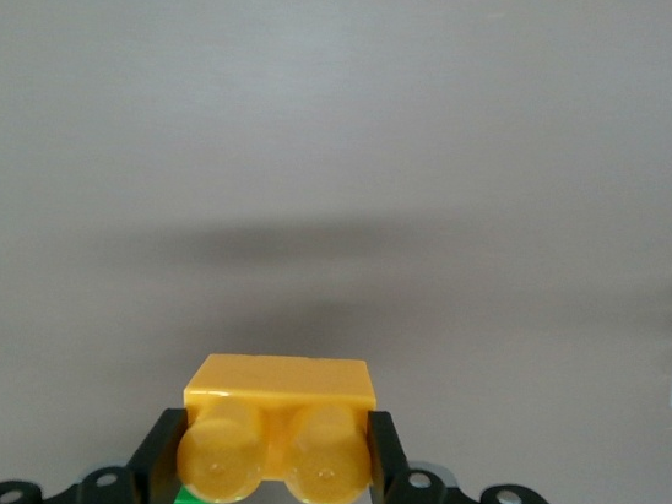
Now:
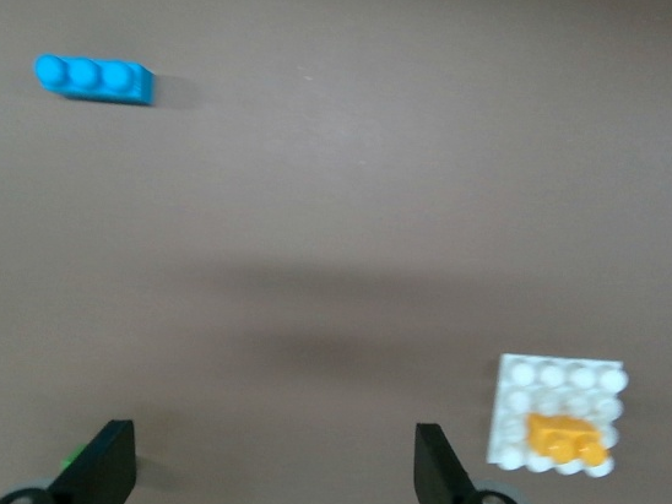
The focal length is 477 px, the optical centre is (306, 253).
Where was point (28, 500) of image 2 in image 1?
on the gripper
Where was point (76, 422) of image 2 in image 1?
[125, 443]
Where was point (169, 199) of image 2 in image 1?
[217, 106]
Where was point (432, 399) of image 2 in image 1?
[602, 339]
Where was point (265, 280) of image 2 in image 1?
[370, 208]
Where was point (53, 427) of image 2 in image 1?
[93, 454]
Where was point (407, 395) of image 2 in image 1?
[570, 339]
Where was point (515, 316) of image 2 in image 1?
out of view
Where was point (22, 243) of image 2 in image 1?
[3, 203]
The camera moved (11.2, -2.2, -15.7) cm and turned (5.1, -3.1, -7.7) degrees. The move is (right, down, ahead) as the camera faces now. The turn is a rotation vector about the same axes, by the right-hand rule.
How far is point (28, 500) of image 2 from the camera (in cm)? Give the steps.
Same point in image 1: it moves with the camera, so can't triangulate
Estimated depth ≈ 10.9 cm
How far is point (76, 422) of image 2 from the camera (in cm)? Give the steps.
Same point in image 1: (125, 443)
Lens distortion: small
Without the rotation = (125, 443) rotated by (-5.1, 3.1, 7.7) degrees = (121, 464)
Disparity in x = 121 − 76 = 45 px
Pixels from centre = 121 − 306 = -185 px
Depth = (focal length × move right − pixels from centre × move ahead) ÷ disparity = (477 × 11.2 − (-185) × (-15.7)) ÷ 45 = (5342.4 − 2904.5) ÷ 45 = 2437.9 ÷ 45 = 54.2 cm
